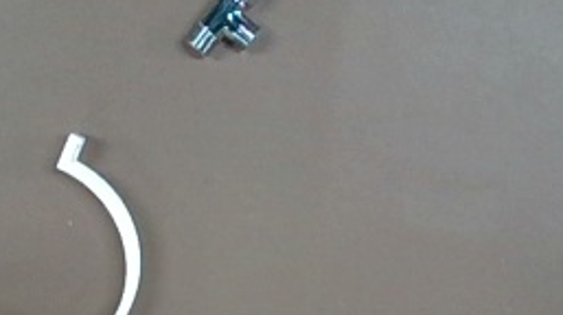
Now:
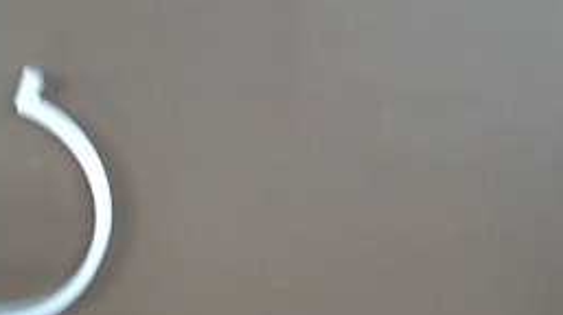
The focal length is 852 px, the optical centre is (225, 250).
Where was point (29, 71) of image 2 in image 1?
[72, 134]
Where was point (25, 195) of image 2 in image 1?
[58, 250]
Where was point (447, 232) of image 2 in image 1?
[461, 309]
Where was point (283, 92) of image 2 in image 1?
[311, 166]
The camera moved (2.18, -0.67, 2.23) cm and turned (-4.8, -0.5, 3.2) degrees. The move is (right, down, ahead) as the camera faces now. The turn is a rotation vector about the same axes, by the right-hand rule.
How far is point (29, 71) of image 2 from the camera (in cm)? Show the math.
Same point in image 1: (72, 134)
Lens distortion: small
Without the rotation = (72, 134) rotated by (4.8, 0.5, -3.2) degrees = (69, 69)
Shift in x = 69 - 29 = 40 px
Pixels from centre = 69 - 225 = -156 px
Depth = (focal length * move right - pixels from centre * move ahead) / shift = (852 * 2.18 - (-156) * 2.23) / 40 = (1857.36 - (-347.88)) / 40 = 2205.24 / 40 = 55.1 cm
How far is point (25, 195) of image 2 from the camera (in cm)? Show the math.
Same point in image 1: (58, 250)
Lens distortion: small
Without the rotation = (58, 250) rotated by (4.8, 0.5, -3.2) degrees = (63, 188)
Shift in x = 63 - 25 = 38 px
Pixels from centre = 63 - 225 = -162 px
Depth = (focal length * move right - pixels from centre * move ahead) / shift = (852 * 2.18 - (-162) * 2.23) / 38 = (1857.36 - (-361.26)) / 38 = 2218.62 / 38 = 58.4 cm
